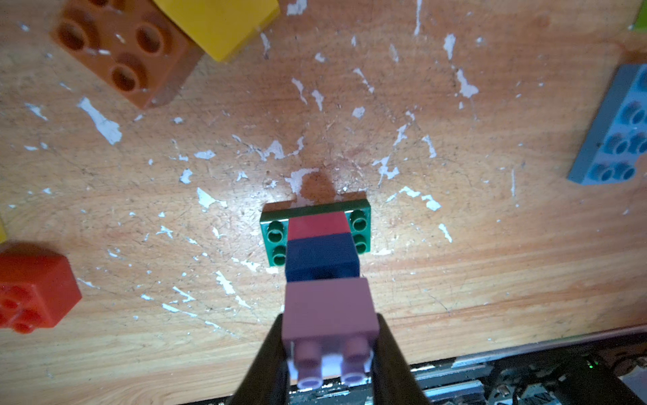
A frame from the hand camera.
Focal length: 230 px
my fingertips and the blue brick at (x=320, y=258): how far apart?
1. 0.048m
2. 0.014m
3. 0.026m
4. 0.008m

3

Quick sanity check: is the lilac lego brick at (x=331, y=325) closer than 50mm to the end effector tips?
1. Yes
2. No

1

